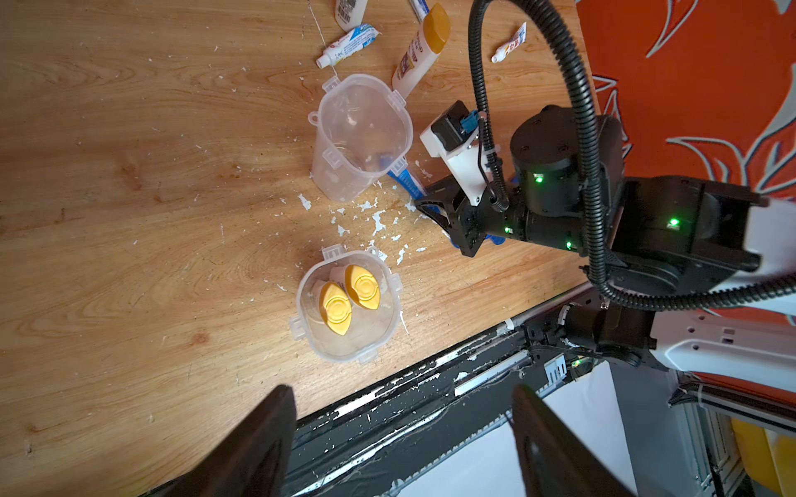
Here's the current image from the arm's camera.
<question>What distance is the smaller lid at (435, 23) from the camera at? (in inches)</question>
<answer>Its depth is about 11.7 inches.</answer>
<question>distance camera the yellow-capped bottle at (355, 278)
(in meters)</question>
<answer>The yellow-capped bottle at (355, 278) sits about 0.237 meters away.</answer>
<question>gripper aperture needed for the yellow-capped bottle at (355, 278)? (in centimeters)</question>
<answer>Probably around 2.7 centimeters.</answer>
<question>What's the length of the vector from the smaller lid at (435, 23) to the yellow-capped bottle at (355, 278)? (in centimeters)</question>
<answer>Around 26.6 centimeters.</answer>
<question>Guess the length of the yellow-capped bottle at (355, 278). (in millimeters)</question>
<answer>Roughly 45 millimeters.</answer>
